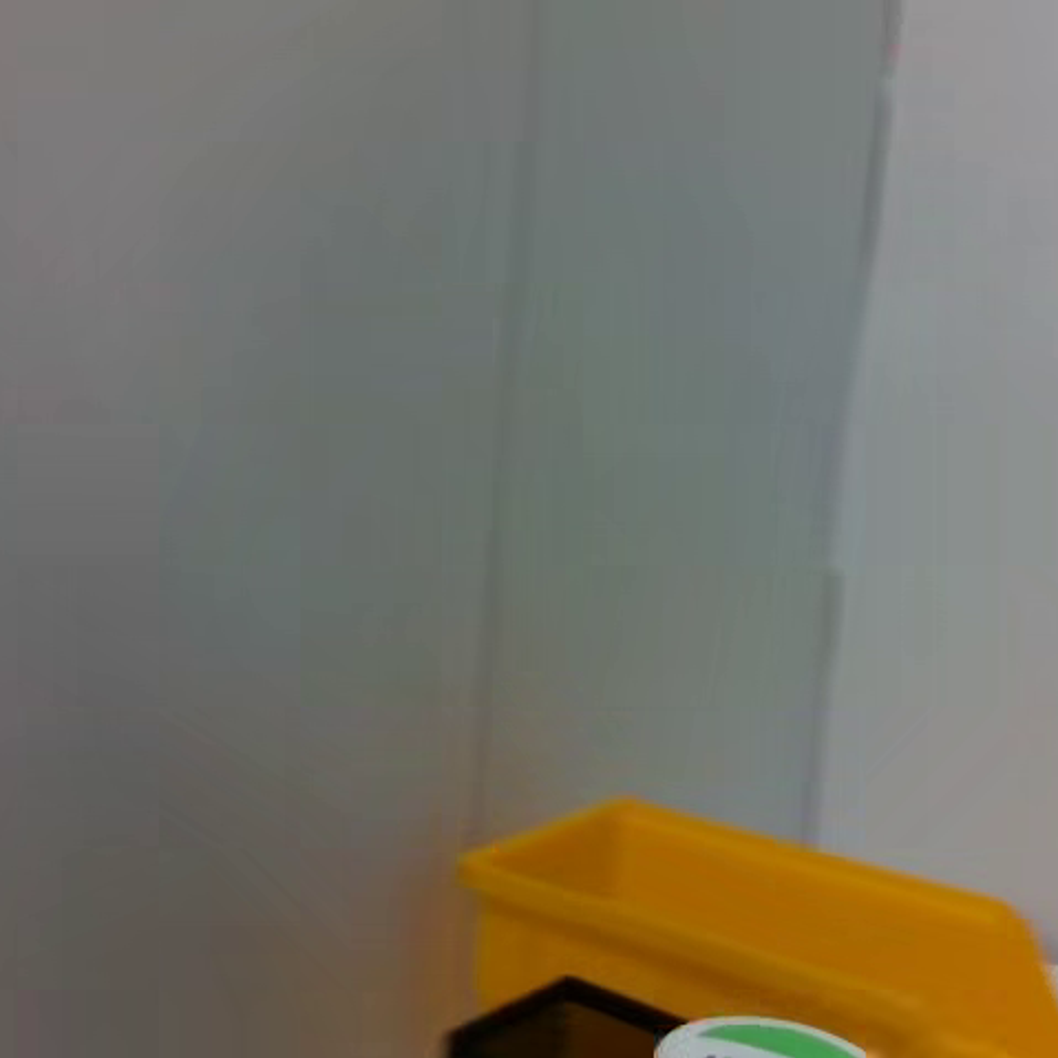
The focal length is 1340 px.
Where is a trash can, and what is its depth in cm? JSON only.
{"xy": [774, 915], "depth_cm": 60.3}
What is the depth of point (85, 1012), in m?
0.445
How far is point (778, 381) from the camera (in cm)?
81.3
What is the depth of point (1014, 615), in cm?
86.1
